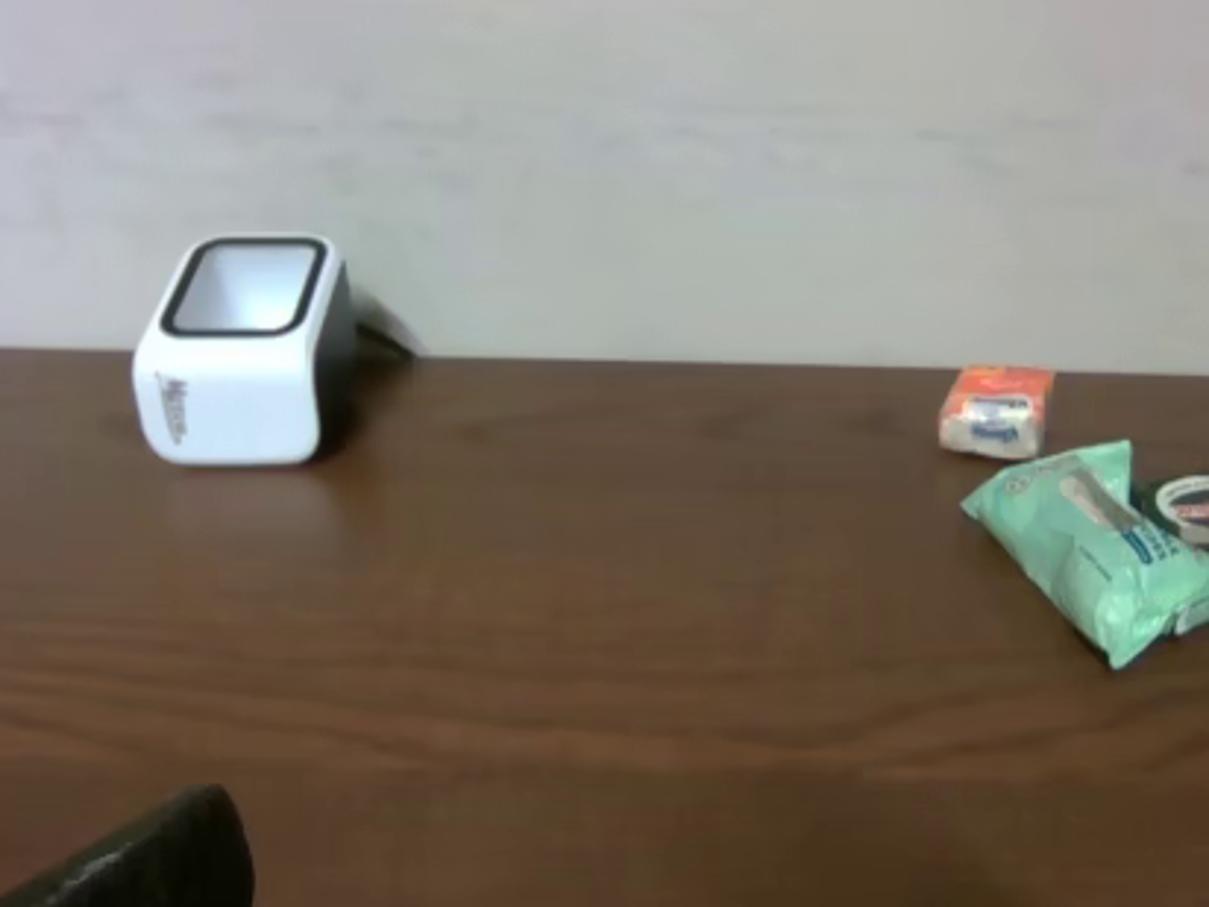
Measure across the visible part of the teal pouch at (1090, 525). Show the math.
Physical size ≈ 9.9 cm
Edges: (1033, 462), (1185, 629)
Size in pixels = √((1185 - 1033)² + (629 - 462)²) = 226 px
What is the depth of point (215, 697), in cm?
34.6
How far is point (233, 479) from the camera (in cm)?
47.8
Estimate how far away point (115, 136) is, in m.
0.548
